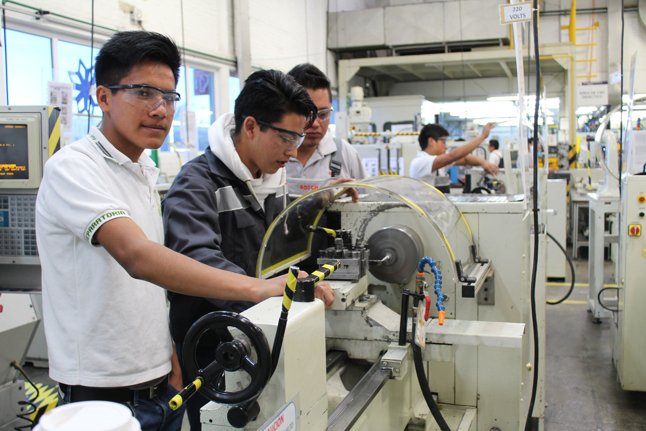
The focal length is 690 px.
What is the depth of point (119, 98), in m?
1.356
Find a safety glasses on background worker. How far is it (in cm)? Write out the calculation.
Position in the image: (148, 97)
Endpoints: (105, 87), (178, 103)
Size in the image = √((178 − 105)² + (103 − 87)²) = 75 px
Actual size ≈ 14.9 cm
Depth = focal length × actual size / size in the image = 690 × 14.9 / 75 = 137.1 cm
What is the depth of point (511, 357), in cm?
182.0
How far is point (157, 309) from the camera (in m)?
1.401
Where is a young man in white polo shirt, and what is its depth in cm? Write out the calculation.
Position in the image: (321, 143)
Endpoints: (311, 64), (326, 184)
Size in the image = √((326 − 311)² + (184 − 64)²) = 121 px
Actual size ≈ 39.6 cm
Depth = focal length × actual size / size in the image = 690 × 39.6 / 121 = 225.8 cm
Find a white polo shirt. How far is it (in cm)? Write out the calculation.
Position in the image: (90, 278)
Endpoints: (90, 129), (110, 385)
Size in the image = √((110 − 90)² + (385 − 129)²) = 257 px
Actual size ≈ 48.8 cm
Depth = focal length × actual size / size in the image = 690 × 48.8 / 257 = 131.0 cm
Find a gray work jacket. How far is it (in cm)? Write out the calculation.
Position in the image: (214, 231)
Endpoints: (183, 342), (221, 161)
Size in the image = √((221 − 183)² + (342 − 161)²) = 185 px
Actual size ≈ 41.6 cm
Depth = focal length × actual size / size in the image = 690 × 41.6 / 185 = 155.2 cm
